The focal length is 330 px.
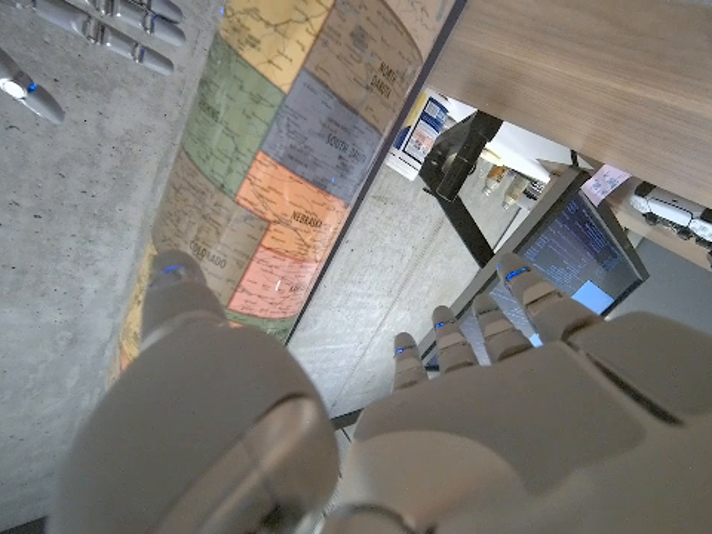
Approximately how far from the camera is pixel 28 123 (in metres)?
0.655

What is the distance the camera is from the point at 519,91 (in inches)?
13.33

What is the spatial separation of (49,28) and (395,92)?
0.719 m

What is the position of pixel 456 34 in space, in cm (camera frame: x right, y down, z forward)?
(9.7, -20.2, 31.5)

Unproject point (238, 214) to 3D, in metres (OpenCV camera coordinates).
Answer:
(-0.066, -0.027, 0.196)

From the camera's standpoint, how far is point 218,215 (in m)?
0.197

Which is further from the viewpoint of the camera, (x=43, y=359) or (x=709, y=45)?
(x=43, y=359)

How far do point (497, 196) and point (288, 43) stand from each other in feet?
5.256

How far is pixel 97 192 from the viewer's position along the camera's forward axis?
76.2 cm

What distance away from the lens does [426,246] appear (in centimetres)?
163.8

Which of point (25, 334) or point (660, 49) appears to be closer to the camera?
point (660, 49)

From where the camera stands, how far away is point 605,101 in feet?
0.832

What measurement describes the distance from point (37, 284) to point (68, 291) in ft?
0.179

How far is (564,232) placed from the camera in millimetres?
465

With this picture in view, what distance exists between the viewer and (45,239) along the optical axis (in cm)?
75.5

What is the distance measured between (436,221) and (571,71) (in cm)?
133.6

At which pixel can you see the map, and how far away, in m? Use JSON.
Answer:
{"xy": [273, 168], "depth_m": 0.188}

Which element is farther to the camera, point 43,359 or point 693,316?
point 693,316
